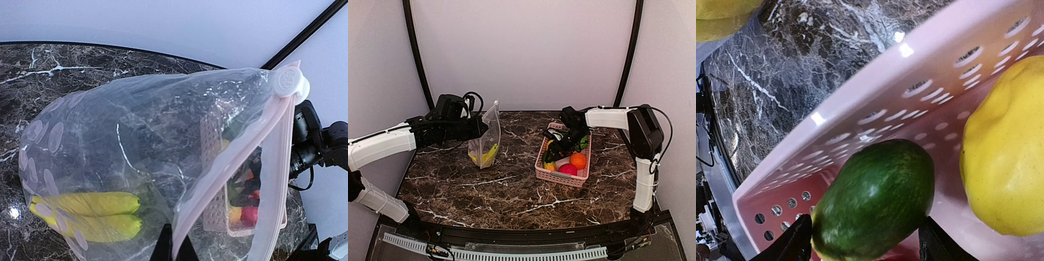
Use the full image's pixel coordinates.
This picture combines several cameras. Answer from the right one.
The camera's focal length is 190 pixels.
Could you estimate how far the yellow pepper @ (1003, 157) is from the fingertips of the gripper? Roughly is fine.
It measures 0.08 meters.
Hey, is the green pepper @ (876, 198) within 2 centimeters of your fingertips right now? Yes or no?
No.
